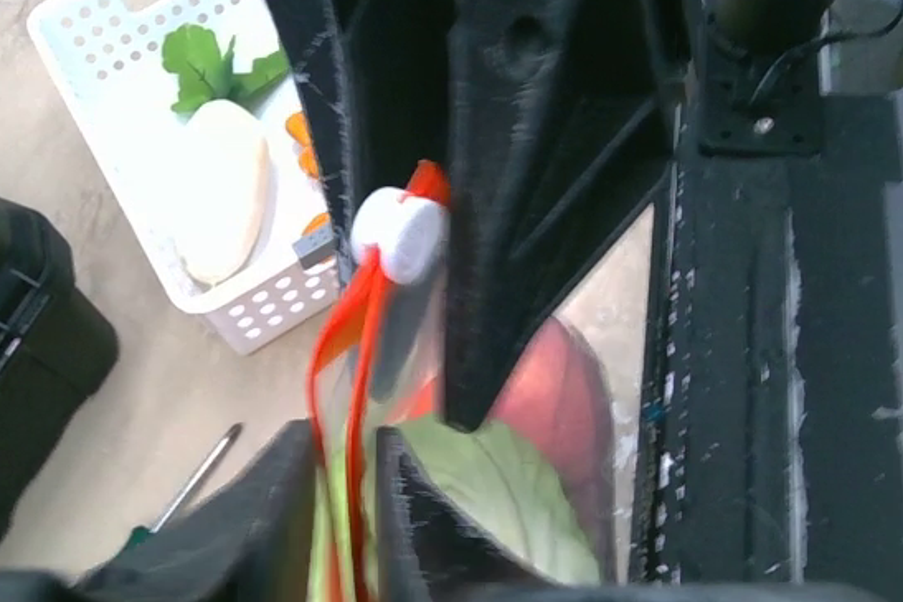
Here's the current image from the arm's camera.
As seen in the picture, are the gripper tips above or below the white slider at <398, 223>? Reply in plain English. In the picture, the gripper tips are below the white slider at <398, 223>.
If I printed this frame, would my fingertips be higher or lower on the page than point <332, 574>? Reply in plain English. The fingertips are higher in the frame.
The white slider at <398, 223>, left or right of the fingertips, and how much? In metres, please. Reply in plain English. The side-to-side move that centers the gripper on the white slider at <398, 223> is 0.011 m to the right.
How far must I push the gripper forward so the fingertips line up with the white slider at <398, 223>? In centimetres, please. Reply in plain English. The approach depth from the fingertips to the white slider at <398, 223> is about 1.9 cm.
